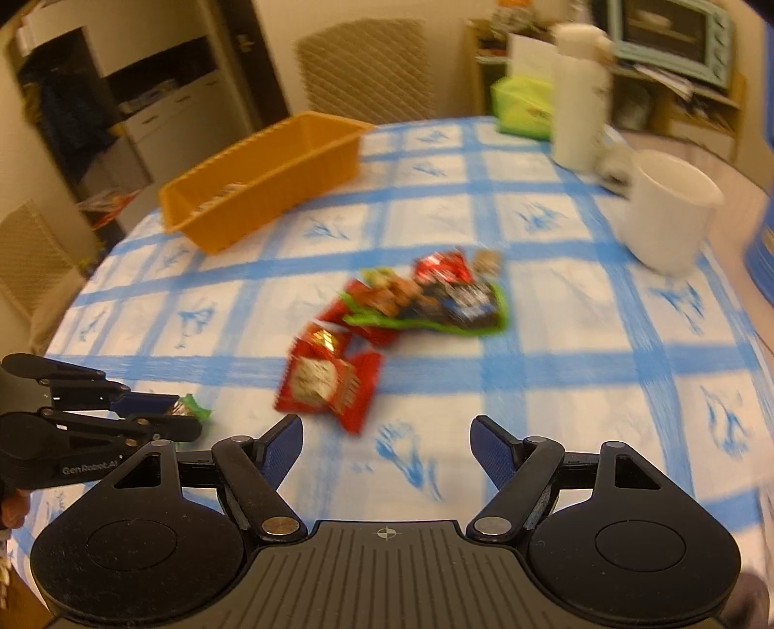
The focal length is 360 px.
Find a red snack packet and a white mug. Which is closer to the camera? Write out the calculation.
Red snack packet: pixel (441, 265), depth ≈ 27.6 cm
White mug: pixel (673, 206), depth ≈ 19.5 cm
Compare the depths: 19.5 < 27.6
Closer: white mug
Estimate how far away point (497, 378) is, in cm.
22.4
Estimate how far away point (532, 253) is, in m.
0.289
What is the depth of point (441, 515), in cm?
17.8
